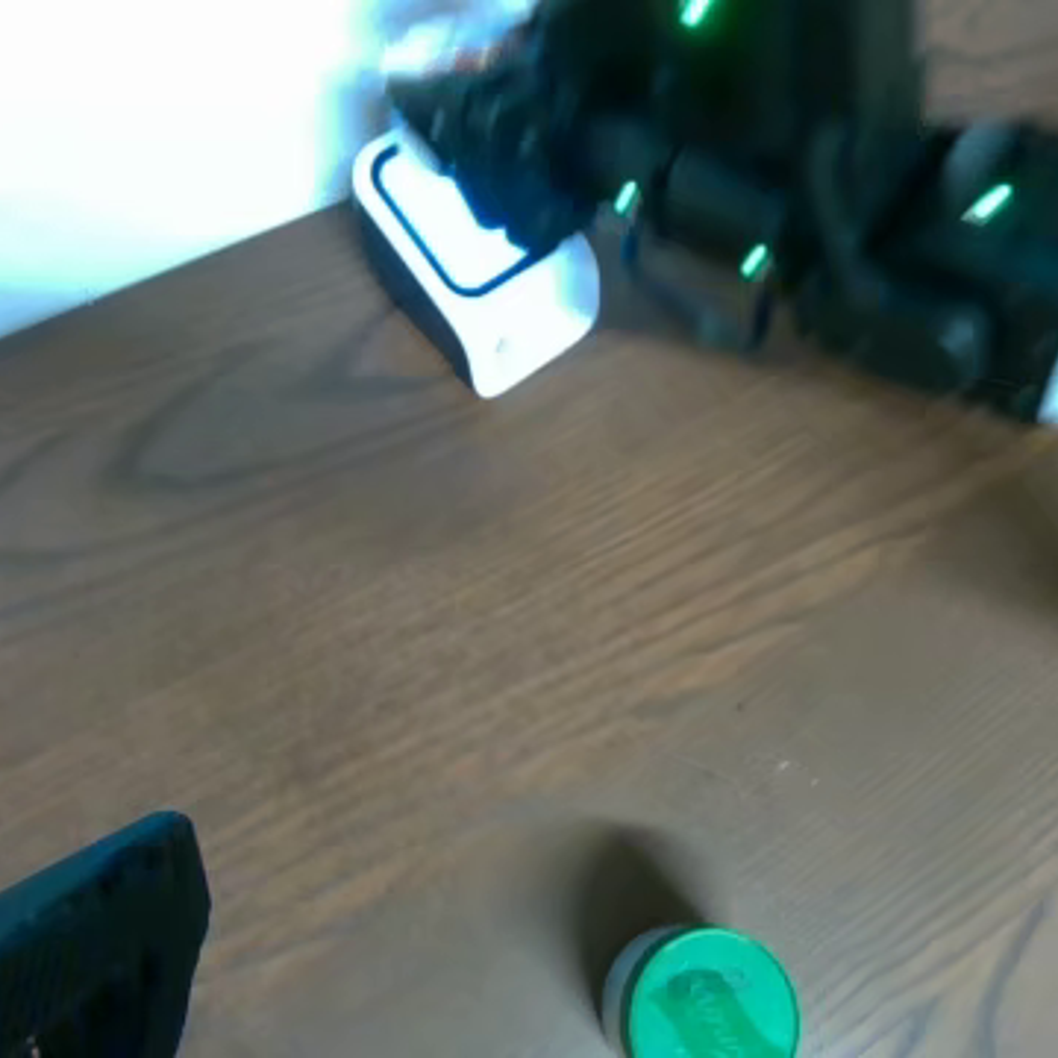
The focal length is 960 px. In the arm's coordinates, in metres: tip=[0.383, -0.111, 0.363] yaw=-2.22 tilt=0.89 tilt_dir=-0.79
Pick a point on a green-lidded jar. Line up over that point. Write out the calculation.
Green-lidded jar: at (697, 985)
Spot straight below the gripper: (511, 933)
Offset right in the picture: about 0.068 m
Offset up in the picture: about -0.019 m
Picture right, in the arm's axes = (cos(yaw), sin(yaw)) = (cos(-2.22), sin(-2.22)) = (-0.605, -0.797)
Picture up, in the arm's axes = (-sin(yaw), cos(yaw)) = (0.797, -0.605)
Move = offset right * picture right + offset up * picture up = 0.068 * (-0.605, -0.797) + (-0.019) * (0.797, -0.605) = (-0.056, -0.043) m
New position = tip + move = (0.383, -0.111) + (-0.056, -0.043) = (0.327, -0.154) m
Distance to move = sqrt((-0.056)^2 + (-0.043)^2) = 0.071 m
Lined up before moving (within 0.02 m)? 0.071 >= 0.02, so no
